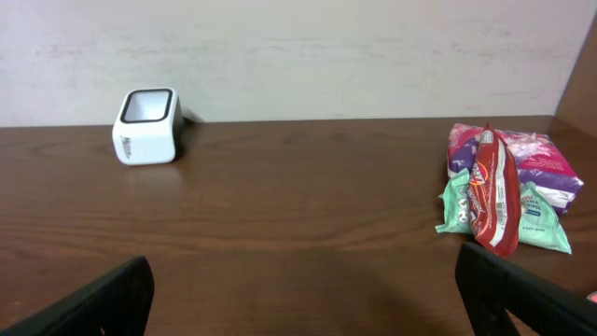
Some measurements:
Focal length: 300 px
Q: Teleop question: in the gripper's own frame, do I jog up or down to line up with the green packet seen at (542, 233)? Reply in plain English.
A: Go down.
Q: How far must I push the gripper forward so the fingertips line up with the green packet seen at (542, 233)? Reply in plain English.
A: I'd say 17.9 centimetres.
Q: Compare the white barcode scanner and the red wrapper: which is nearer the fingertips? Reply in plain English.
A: the red wrapper
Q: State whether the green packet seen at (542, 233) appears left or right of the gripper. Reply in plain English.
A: Should be right.
